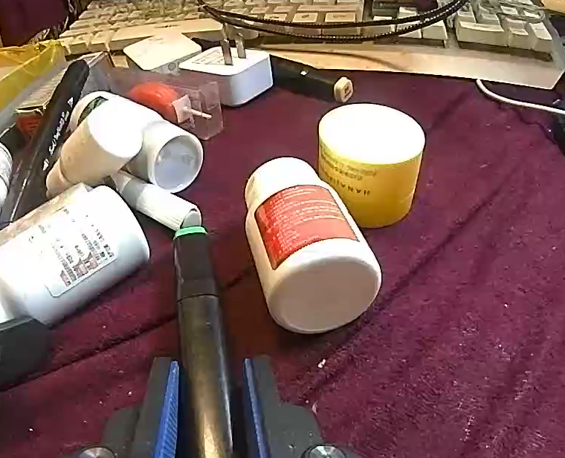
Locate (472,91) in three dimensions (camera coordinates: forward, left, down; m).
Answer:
(0.253, -0.117, -0.083)

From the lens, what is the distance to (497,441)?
4.03 inches

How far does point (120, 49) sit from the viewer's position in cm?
34.5

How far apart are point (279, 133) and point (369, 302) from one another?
4.86 inches

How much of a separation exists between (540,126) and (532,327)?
0.140 meters

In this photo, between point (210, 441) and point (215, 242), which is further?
point (215, 242)

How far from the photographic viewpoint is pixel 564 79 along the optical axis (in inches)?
10.29

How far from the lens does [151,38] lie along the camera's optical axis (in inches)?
12.19

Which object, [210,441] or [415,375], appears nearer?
[210,441]

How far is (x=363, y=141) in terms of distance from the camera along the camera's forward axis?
0.520 feet

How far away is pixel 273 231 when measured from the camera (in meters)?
0.129

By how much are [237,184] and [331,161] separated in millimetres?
55

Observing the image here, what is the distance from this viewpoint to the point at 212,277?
13.8 cm

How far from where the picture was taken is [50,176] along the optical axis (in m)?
0.189

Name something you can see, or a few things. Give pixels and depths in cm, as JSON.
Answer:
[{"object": "yellow jar", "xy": [371, 165], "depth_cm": 15.2}, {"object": "red-labelled bottle", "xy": [308, 248], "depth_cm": 12.0}]

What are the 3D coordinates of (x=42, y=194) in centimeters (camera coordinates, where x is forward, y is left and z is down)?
(19.1, 11.0, -1.7)

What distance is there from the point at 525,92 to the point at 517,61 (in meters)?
0.037
